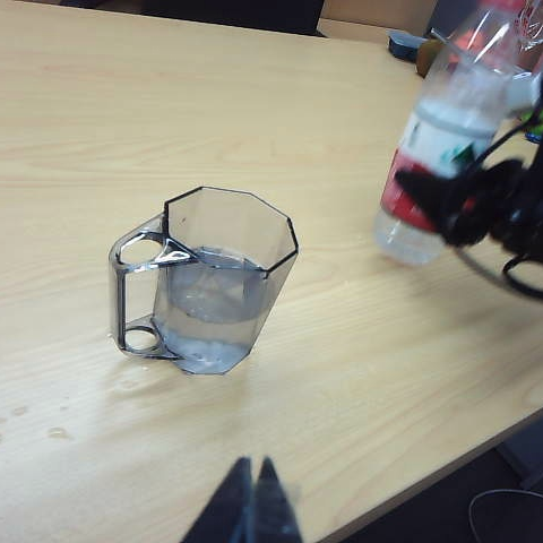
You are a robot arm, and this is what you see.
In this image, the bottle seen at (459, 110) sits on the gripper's right.
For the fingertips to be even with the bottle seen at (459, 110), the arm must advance 34.2 cm.
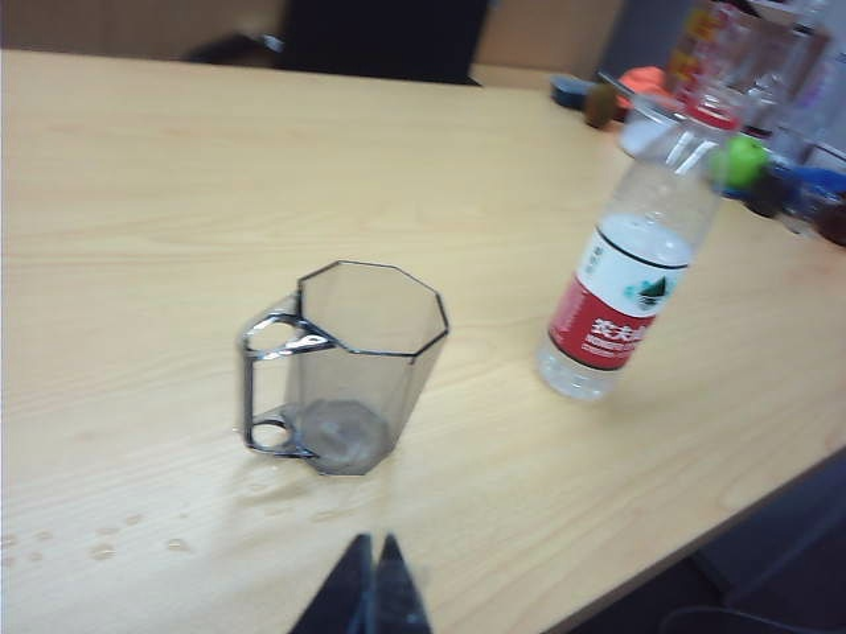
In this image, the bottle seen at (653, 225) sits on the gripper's right.
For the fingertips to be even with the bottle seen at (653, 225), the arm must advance 29.9 cm.
